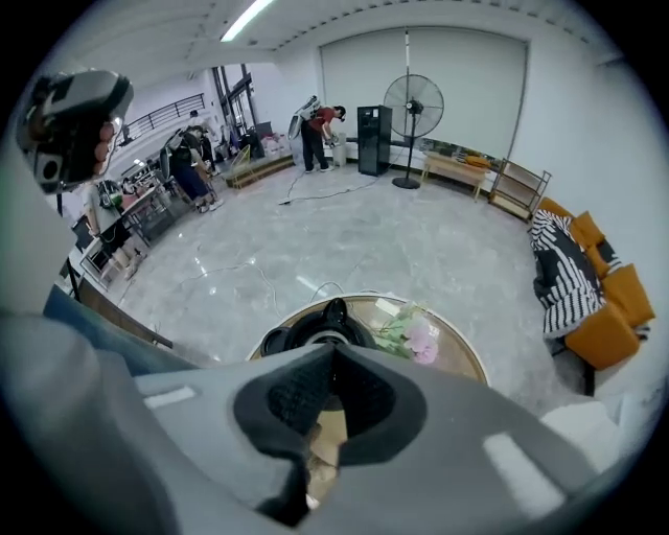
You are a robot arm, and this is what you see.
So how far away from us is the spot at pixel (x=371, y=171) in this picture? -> The distance from the camera to the spot at pixel (x=371, y=171) is 233.0 centimeters.
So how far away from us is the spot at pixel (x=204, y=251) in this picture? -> The distance from the camera to the spot at pixel (x=204, y=251) is 139.6 centimeters.
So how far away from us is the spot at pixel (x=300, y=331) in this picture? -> The distance from the camera to the spot at pixel (x=300, y=331) is 16.6 centimeters.
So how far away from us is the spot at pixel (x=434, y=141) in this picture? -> The distance from the camera to the spot at pixel (x=434, y=141) is 207.7 centimeters.
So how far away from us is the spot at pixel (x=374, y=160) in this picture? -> The distance from the camera to the spot at pixel (x=374, y=160) is 216.5 centimeters.
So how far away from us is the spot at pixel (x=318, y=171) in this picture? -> The distance from the camera to the spot at pixel (x=318, y=171) is 273.2 centimeters.
